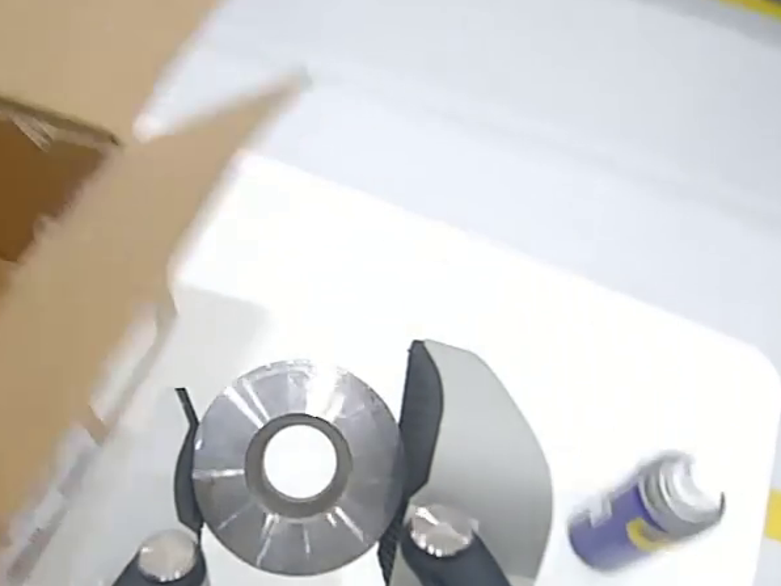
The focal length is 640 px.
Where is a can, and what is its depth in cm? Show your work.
Location: (665, 502)
Opposite edges: (621, 485), (666, 546)
Size in pixels = √((666 - 621)² + (546 - 485)²) = 76 px
True size ≈ 3.6 cm
Distance = focal length · true size / size in pixels = 640 · 3.6 / 76 = 30.3 cm
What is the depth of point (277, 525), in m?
0.11
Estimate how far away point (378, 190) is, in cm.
138.4
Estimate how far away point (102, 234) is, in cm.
26.4
